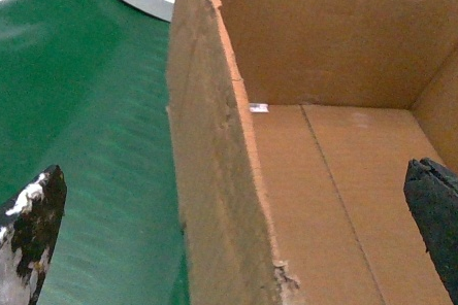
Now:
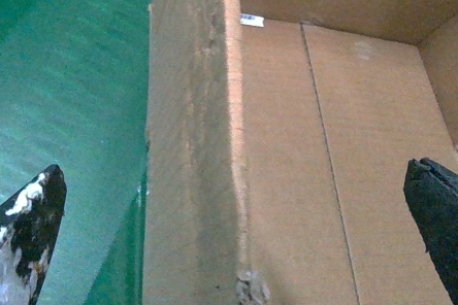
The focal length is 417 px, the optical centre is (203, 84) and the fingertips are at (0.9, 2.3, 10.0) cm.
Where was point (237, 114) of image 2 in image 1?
[255, 158]
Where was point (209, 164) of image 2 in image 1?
[241, 204]
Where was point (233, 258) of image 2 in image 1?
[269, 255]
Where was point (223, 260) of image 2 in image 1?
[262, 265]
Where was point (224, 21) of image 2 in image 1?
[235, 98]
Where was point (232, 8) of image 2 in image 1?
[239, 89]
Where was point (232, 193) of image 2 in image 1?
[261, 211]
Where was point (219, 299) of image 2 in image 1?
[264, 294]
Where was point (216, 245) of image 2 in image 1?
[255, 257]
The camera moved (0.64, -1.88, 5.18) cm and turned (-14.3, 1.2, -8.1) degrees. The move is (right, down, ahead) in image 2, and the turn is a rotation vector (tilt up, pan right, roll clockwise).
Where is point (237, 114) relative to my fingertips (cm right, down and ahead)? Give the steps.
Same point in image 1: (255, 158)
Lens distortion: small
Without the rotation = (255, 158) rotated by (14.3, -1.2, 8.1) degrees = (242, 59)
Parallax in y = 59 − 114 = -55 px
Pixels from centre = 59 − 84 = -25 px
Depth = (focal length × move down − pixels from centre × move ahead) / parallax = (417 × (-1.88) − (-25) × 5.18) / (-55) = (-783.96 − (-129.5)) / (-55) = -654.46 / (-55) = 11.9 cm
Right of the camera = (x − centre x) × depth / focal length = (237 − 203) × 11.9 / 417 = 1.0 cm
Down from the camera = (y − centre y) × depth / focal length = (114 − 84) × 11.9 / 417 = 0.9 cm
Offset = (right, down, depth) − fingertips = (1.0, 0.9, 11.9) − (0.9, 2.3, 10.0) = (0.1, -1.4, 1.9) cm
Between the fingers? no
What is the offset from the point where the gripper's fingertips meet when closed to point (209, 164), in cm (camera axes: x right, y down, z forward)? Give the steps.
Same point in image 1: (241, 204)
Lens distortion: small
Without the rotation = (241, 204) rotated by (14.3, -1.2, 8.1) degrees = (221, 100)
Parallax in y = 100 − 164 = -64 px
Pixels from centre = 100 − 84 = 16 px
Depth = (focal length × move down − pixels from centre × move ahead) / parallax = (417 × (-1.88) − 16 × 5.18) / (-64) = (-783.96 − 82.88) / (-64) = -866.84 / (-64) = 13.5 cm
Right of the camera = (x − centre x) × depth / focal length = (209 − 203) × 13.5 / 417 = 0.2 cm
Down from the camera = (y − centre y) × depth / focal length = (164 − 84) × 13.5 / 417 = 2.6 cm
Offset = (right, down, depth) − fingertips = (0.2, 2.6, 13.5) − (0.9, 2.3, 10.0) = (-0.7, 0.3, 3.5) cm
Between the fingers? no
